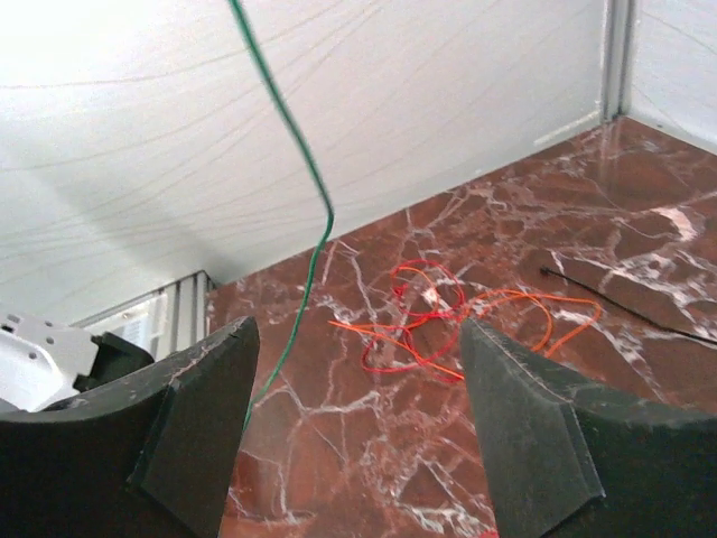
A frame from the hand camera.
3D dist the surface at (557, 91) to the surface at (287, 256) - 50.2 centimetres.
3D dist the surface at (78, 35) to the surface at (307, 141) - 28.7 centimetres.
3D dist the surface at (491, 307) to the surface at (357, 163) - 31.1 centimetres.
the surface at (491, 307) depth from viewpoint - 48.4 centimetres.
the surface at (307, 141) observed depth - 62.4 centimetres.
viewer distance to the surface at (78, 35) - 48.3 centimetres.
